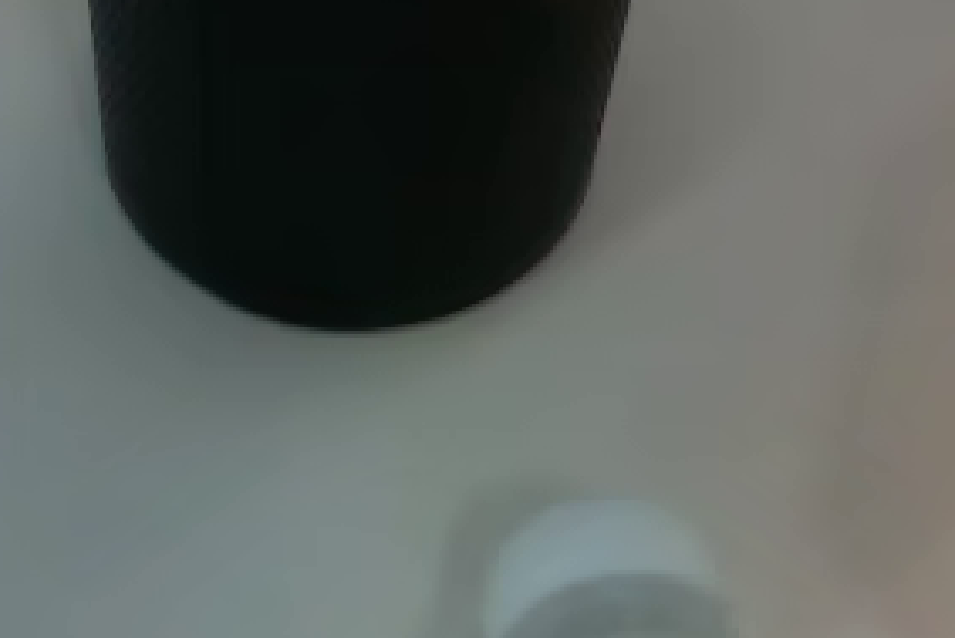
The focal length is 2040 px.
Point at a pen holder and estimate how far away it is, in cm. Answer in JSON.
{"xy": [369, 18], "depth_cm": 25.5}
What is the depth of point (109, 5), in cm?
27.7
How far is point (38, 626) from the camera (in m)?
0.285
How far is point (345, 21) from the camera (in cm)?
25.5
